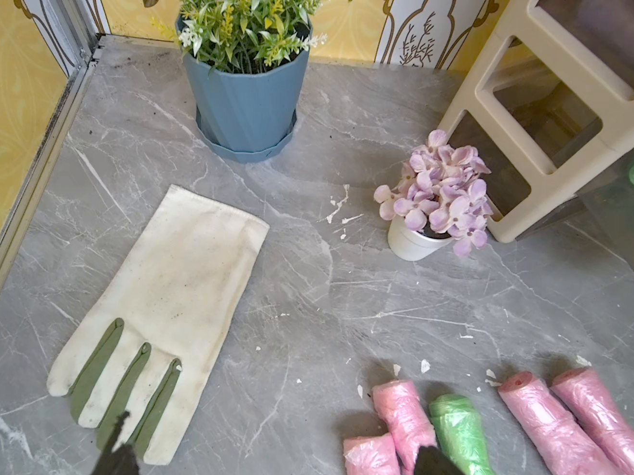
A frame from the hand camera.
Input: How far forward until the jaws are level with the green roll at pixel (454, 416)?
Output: Approx. 0.137m.
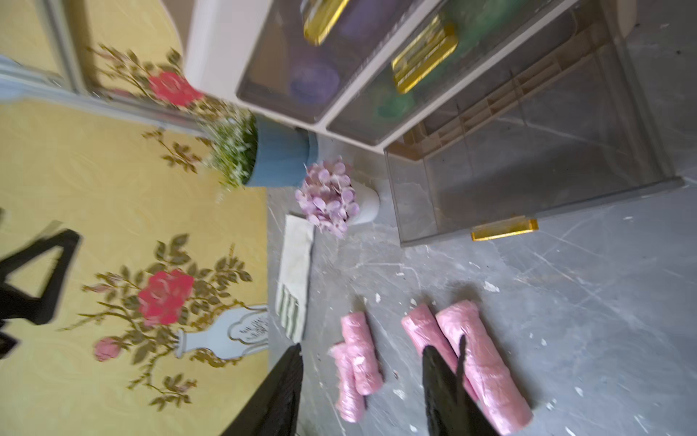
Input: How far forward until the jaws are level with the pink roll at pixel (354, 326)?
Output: Approx. 0.198m.
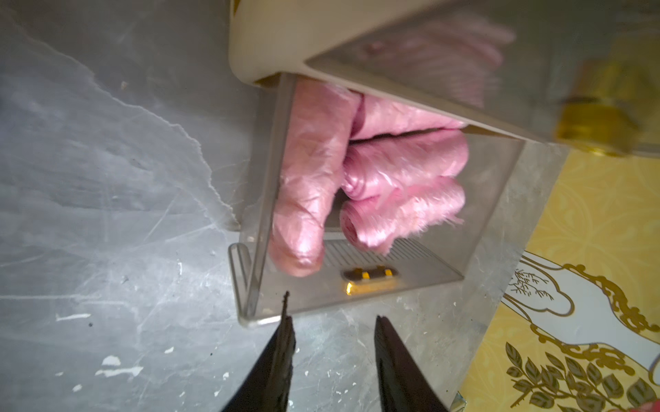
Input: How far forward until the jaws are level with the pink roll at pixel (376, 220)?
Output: Approx. 0.069m.
